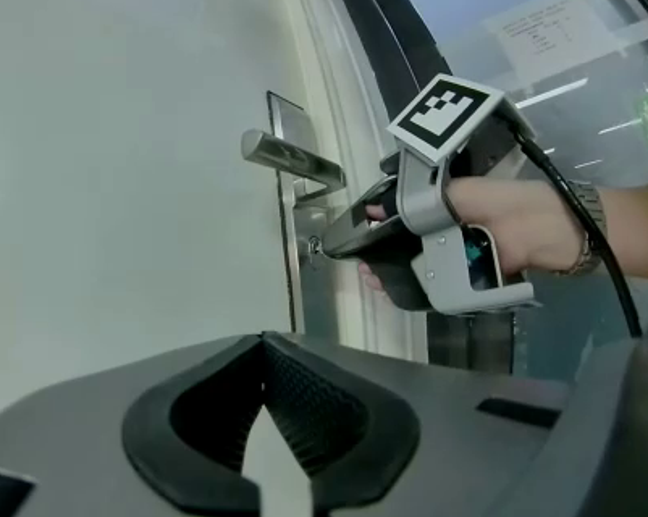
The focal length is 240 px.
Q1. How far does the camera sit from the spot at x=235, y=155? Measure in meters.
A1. 0.205 meters.

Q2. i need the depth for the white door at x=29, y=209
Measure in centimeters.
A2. 7.3 centimeters.

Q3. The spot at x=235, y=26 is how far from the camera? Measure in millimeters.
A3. 213 millimeters.

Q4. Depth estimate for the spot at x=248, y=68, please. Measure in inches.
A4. 8.9 inches.

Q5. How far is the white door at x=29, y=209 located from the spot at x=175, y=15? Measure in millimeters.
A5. 246 millimeters.

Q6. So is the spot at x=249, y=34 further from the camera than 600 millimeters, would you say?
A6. No.

